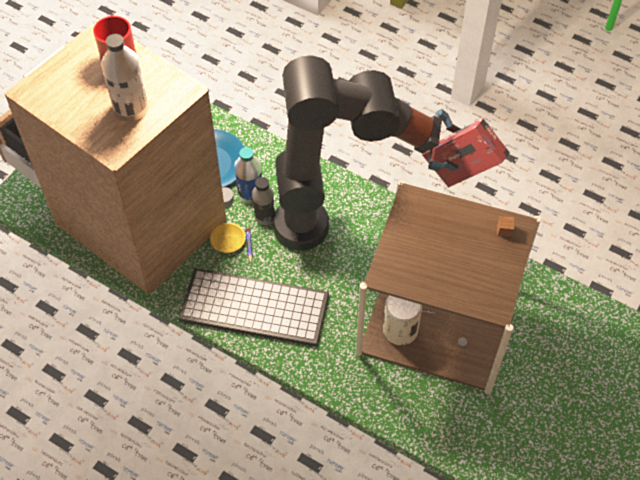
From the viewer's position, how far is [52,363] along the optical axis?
285.6 cm

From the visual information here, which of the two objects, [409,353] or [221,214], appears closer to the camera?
[409,353]

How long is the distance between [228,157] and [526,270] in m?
0.74

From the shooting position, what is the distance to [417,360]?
6.863 feet

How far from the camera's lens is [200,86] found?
75.79 inches

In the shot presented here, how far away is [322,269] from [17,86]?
745 millimetres

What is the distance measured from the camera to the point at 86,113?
1.89 m

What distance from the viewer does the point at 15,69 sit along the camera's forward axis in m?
3.46

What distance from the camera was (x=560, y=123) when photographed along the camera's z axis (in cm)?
333.1

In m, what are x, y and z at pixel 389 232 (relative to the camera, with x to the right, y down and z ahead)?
(0.134, -0.014, 1.942)

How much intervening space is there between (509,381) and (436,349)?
0.16m

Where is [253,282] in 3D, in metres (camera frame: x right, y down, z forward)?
(-0.144, 0.092, 2.185)

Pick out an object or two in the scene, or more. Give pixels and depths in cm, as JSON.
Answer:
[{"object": "cube", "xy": [505, 226], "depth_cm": 191.7}, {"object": "bottle", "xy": [124, 80], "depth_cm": 178.6}]

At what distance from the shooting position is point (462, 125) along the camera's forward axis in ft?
10.91

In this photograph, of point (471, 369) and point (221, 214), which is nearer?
point (471, 369)

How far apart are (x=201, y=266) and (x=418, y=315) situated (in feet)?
1.67

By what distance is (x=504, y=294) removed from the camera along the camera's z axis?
1.87 meters

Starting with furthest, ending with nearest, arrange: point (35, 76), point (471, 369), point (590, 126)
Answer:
point (590, 126), point (471, 369), point (35, 76)
